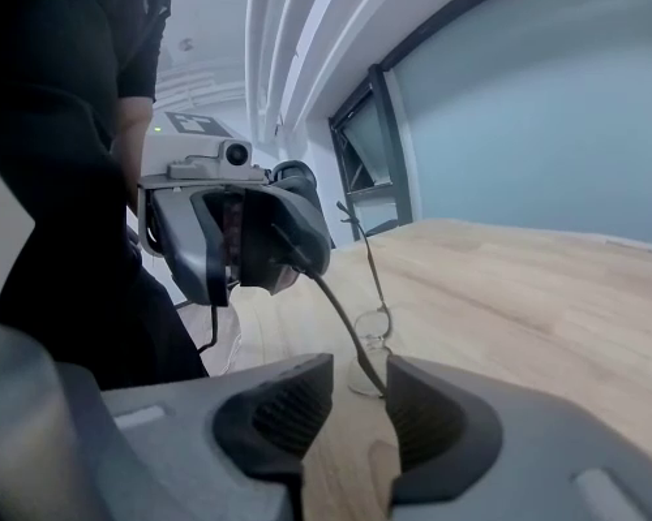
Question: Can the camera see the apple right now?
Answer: No

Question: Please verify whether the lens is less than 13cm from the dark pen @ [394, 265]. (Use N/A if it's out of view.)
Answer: N/A

Question: Nearer to camera: the point at [350, 240], or the point at [500, 314]?
Answer: point at [500, 314]

